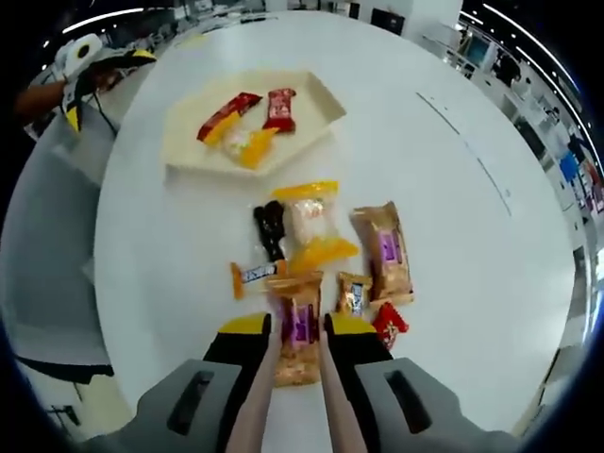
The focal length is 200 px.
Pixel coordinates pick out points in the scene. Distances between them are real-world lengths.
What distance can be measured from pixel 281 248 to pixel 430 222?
14.9 cm

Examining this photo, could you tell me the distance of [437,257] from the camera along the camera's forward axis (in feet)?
0.517

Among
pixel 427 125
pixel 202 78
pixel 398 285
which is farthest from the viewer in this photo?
pixel 202 78

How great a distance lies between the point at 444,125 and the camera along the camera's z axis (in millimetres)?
242

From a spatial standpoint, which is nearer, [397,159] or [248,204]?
[248,204]

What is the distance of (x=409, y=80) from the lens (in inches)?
11.87

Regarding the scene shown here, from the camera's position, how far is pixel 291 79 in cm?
22.9

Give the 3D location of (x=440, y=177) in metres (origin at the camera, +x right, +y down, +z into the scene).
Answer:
(0.170, -0.061, 0.194)

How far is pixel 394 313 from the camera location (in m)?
0.128

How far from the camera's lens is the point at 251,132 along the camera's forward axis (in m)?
0.180

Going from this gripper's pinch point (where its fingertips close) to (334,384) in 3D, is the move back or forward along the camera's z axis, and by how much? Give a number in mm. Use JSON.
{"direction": "back", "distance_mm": 75}

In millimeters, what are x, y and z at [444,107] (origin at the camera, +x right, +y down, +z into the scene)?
(291, -245, 269)

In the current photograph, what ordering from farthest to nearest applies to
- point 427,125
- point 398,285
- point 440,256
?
point 427,125
point 440,256
point 398,285

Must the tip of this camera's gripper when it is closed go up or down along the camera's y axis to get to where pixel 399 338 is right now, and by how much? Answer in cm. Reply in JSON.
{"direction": "down", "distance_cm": 3.5}

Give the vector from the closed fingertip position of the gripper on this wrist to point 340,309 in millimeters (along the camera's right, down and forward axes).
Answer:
(18, 4, 9)

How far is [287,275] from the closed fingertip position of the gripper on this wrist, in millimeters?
32

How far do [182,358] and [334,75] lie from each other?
444mm

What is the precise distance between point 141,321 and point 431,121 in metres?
0.464

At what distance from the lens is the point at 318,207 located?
15.0cm

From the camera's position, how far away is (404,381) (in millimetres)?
45

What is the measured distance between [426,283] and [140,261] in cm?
27.1

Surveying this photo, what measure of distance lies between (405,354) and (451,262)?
0.325 ft

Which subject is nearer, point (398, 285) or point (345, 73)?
point (398, 285)

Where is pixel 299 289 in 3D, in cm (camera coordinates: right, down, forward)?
(0.0, 4.2, 13.5)

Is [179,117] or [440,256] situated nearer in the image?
[440,256]

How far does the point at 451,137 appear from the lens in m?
0.230

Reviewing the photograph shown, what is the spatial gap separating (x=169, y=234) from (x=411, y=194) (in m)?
0.244
